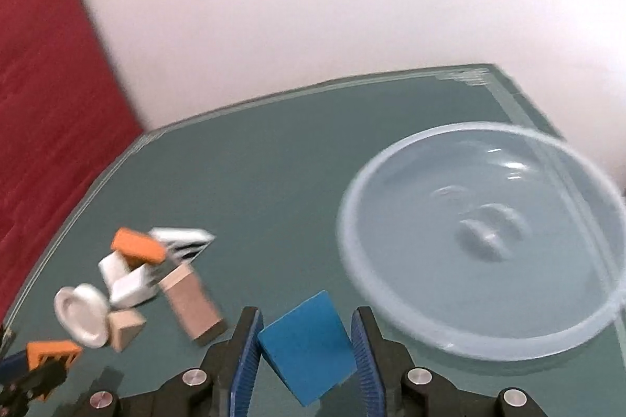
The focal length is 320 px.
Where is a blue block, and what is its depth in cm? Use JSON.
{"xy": [306, 346], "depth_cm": 10.7}
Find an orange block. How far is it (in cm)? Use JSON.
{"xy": [138, 247], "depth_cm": 29.2}
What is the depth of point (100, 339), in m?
0.236
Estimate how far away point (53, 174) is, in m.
0.454
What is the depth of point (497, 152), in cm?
25.7
